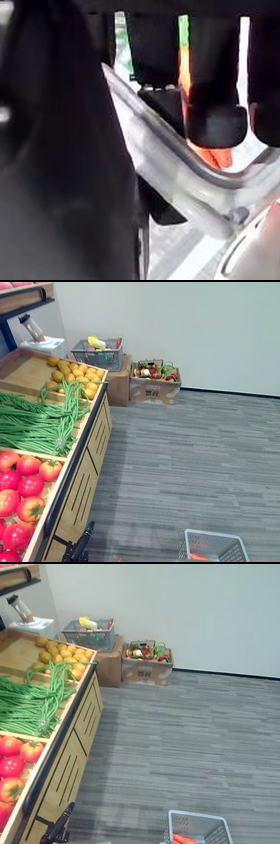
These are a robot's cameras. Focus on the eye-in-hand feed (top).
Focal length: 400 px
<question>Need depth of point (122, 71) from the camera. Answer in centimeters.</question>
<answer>That's 12.9 cm.</answer>
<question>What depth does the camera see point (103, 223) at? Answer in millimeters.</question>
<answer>Its depth is about 68 mm.</answer>
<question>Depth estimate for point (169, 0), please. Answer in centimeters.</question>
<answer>The camera is 6.4 cm from point (169, 0).</answer>
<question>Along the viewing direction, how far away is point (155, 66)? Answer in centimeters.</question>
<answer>Estimated at 12.1 cm.</answer>
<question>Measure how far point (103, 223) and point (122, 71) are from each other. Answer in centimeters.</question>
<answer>Looks like 7.0 cm.</answer>
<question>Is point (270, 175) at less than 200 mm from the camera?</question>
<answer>Yes</answer>
